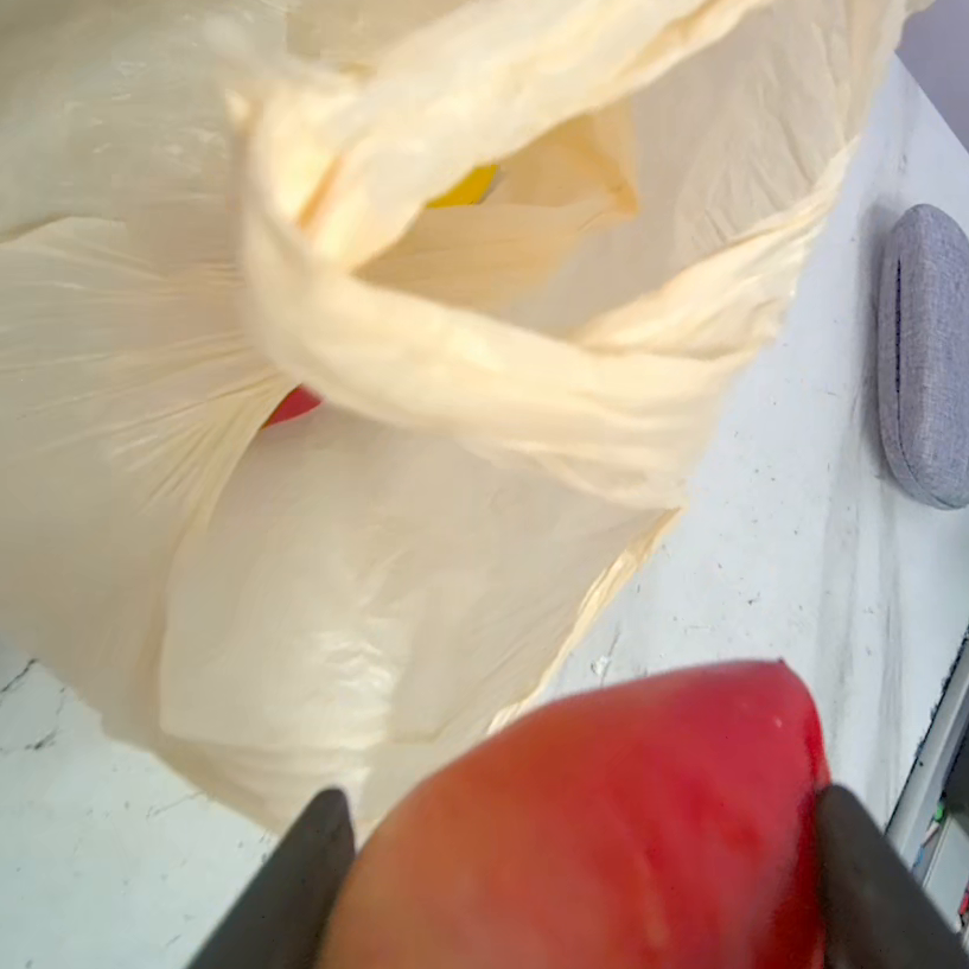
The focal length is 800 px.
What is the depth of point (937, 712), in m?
0.383
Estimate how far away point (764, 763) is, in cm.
8.4
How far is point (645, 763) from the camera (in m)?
0.079
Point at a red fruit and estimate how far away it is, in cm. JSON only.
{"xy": [577, 943], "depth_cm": 6.8}
